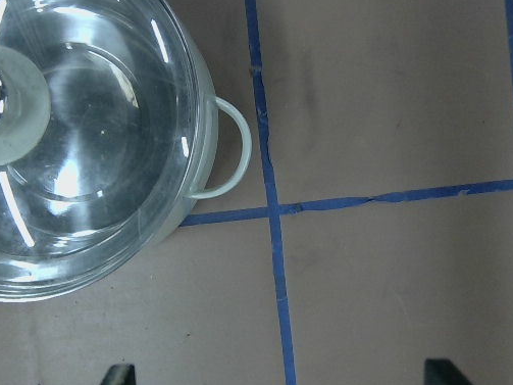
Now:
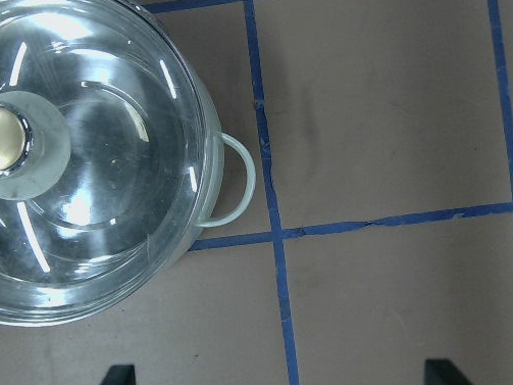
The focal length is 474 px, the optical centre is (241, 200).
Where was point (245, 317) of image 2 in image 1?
[239, 295]
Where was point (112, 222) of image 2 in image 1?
[99, 194]
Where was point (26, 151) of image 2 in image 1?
out of view
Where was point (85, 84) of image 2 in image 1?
[70, 45]
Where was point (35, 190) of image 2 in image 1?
[11, 154]
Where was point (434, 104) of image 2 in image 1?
[442, 74]
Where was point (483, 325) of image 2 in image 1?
[486, 306]
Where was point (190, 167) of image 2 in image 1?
[181, 135]
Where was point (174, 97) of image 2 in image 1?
[166, 60]
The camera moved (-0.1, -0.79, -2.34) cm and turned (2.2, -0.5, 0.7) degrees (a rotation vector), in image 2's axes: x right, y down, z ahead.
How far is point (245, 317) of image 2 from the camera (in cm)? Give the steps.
Match in image 1: (239, 295)
Lens distortion: small
With the camera's turn undone = (239, 295) rotated by (-2.2, 0.5, -0.7) degrees = (244, 314)
Shift in y = 314 − 317 = -3 px, too small to triangulate
Depth by eye ≈ 47.0 cm
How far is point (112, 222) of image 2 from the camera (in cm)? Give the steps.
Match in image 1: (99, 194)
Lens distortion: small
With the camera's turn undone = (99, 194) rotated by (-2.2, 0.5, -0.7) degrees = (104, 214)
Shift in x = 104 − 112 = -8 px, too small to triangulate
Depth by eye ≈ 39.7 cm
